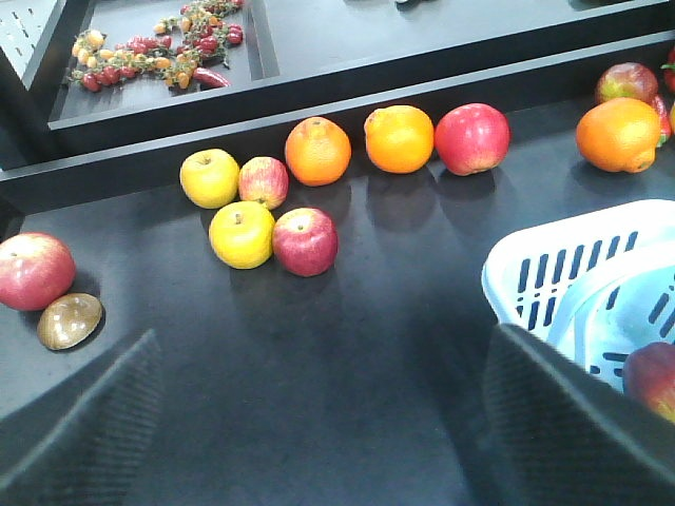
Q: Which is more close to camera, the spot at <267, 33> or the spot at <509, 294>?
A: The spot at <509, 294>.
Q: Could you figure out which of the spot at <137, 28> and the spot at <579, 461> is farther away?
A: It would be the spot at <137, 28>.
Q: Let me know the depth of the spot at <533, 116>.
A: Maybe 785 mm.
